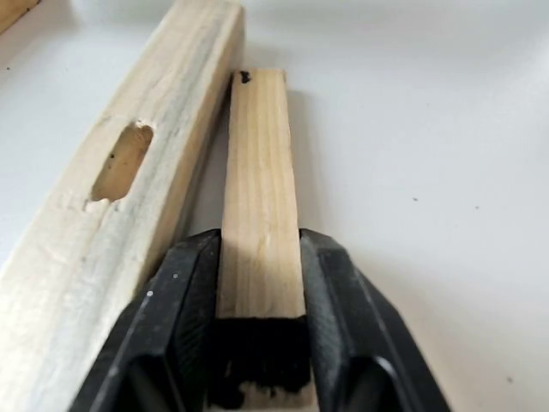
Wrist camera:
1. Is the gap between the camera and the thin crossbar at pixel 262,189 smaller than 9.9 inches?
Yep.
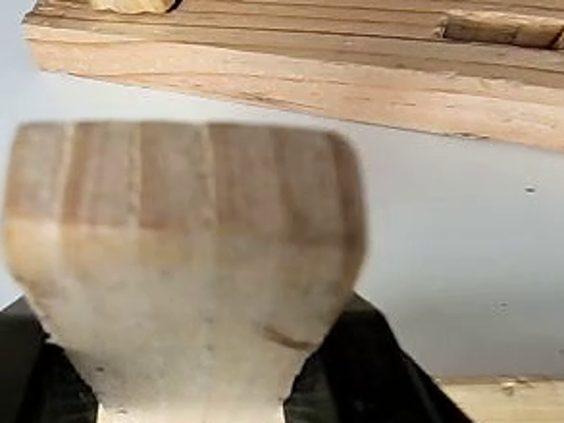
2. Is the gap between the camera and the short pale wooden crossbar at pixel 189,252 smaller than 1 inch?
Nope.
